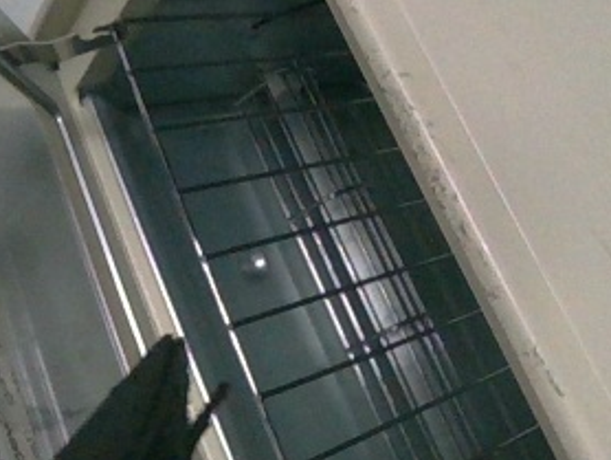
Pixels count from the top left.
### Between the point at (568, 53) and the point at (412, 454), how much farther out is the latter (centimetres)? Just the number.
13.0

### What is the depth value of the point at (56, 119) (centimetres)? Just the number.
32.7

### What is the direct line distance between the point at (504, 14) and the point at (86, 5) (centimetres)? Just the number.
14.9

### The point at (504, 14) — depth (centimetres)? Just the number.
23.0

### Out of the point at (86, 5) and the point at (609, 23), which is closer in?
point at (609, 23)

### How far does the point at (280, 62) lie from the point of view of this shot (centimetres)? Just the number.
38.7

